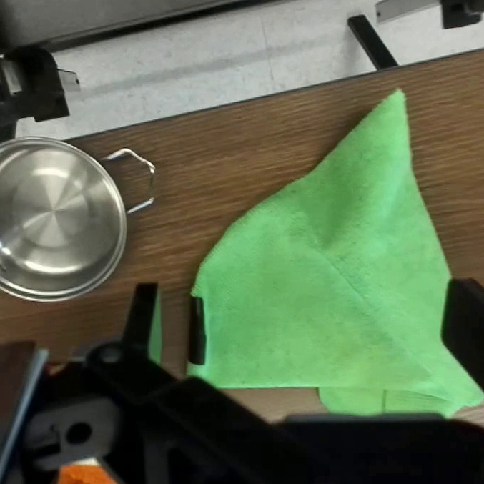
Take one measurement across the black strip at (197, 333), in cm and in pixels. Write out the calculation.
True size ≈ 4.6 cm
Endpoints: (197, 297), (197, 364)
Size in pixels = 364 - 297 = 67 px
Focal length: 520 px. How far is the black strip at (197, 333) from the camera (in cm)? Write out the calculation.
Depth = focal length · true size / size in pixels = 520 · 4.6 / 67 = 35.7 cm
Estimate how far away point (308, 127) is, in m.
0.334
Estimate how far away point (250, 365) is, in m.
0.362
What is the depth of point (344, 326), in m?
0.350
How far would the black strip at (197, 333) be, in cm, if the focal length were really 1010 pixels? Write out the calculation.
Depth = focal length · true size / size in pixels = 1010 · 4.6 / 67 = 69.3 cm
